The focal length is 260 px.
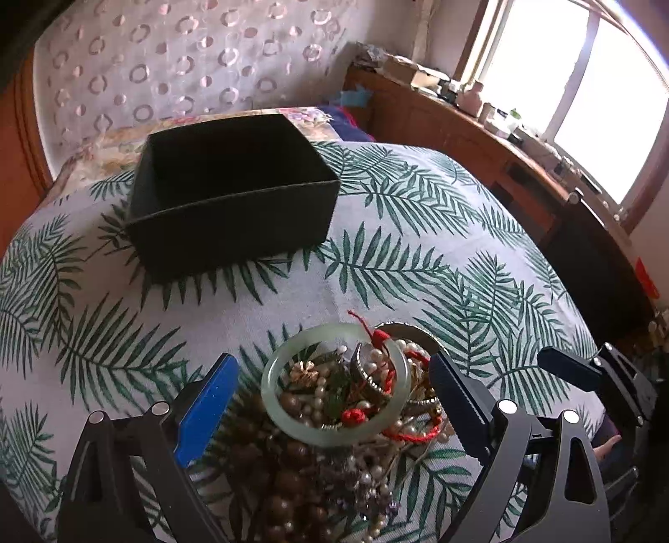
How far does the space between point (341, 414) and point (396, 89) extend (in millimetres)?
1816

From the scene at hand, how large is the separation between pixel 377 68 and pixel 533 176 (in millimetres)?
1339

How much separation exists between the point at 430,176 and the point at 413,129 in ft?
4.41

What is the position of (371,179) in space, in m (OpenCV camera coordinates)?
(0.040, -0.113, 0.259)

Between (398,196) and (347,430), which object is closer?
(347,430)

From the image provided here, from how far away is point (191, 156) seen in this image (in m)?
0.18

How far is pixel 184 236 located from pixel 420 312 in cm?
15.7

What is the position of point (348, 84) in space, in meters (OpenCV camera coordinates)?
(0.117, -1.610, 1.607)

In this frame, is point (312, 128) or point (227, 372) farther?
point (312, 128)

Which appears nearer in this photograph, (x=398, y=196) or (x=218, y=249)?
(x=218, y=249)

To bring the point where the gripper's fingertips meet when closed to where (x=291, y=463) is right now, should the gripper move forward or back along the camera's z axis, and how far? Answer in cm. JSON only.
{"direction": "back", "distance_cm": 4.0}

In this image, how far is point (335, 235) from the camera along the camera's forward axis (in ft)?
0.65

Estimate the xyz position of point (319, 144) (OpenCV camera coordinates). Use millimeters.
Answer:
(-19, -173, 285)

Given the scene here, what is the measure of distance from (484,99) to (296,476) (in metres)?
1.76

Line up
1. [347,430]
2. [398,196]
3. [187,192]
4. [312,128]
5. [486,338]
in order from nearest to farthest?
[347,430]
[486,338]
[187,192]
[398,196]
[312,128]

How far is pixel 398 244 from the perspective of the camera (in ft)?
0.68

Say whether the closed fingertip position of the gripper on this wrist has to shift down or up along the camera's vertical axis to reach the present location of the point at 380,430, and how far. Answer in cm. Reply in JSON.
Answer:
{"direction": "down", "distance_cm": 2.6}

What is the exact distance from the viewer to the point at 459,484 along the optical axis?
10.6 cm

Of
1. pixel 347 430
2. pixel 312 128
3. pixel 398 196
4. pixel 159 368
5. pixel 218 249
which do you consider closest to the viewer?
pixel 347 430

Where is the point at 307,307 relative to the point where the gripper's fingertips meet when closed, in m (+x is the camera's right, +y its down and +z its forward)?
(-0.016, -0.021, 0.027)

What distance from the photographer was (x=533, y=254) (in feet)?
0.87

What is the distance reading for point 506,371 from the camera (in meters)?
0.16

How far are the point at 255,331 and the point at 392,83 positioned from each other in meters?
1.82

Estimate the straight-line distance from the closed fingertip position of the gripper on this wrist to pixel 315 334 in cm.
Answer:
1.6

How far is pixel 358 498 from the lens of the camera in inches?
3.43

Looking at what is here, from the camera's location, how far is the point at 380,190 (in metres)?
0.25

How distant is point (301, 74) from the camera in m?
1.44
